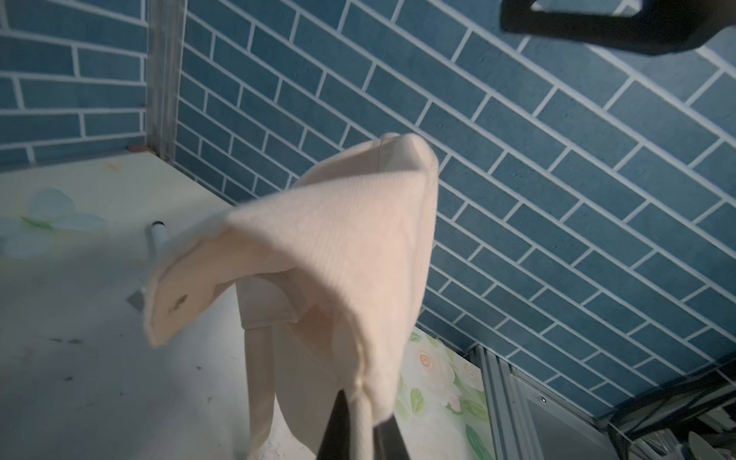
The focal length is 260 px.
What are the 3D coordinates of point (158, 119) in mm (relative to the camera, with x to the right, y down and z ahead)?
(-361, -215, 461)

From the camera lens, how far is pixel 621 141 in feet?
1.084

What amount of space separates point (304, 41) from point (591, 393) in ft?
2.545

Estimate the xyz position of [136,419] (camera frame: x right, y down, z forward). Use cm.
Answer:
(-18.2, 13.1, 20.9)

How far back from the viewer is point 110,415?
20.2cm

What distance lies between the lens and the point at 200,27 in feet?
1.290

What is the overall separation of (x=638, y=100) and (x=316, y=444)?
481 mm

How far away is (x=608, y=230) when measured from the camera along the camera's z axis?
0.377 metres

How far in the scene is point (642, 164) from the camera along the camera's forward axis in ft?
1.099

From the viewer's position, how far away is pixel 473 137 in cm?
36.9

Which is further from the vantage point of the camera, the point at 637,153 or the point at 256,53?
the point at 256,53

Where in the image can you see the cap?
[339, 247]

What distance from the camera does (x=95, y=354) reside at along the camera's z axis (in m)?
0.224

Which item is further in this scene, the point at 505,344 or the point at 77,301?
the point at 505,344

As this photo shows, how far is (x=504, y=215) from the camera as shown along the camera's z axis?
40.4cm

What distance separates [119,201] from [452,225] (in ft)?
1.597

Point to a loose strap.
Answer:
[258, 378]

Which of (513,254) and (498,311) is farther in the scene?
(498,311)

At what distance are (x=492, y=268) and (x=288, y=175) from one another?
39.3 cm
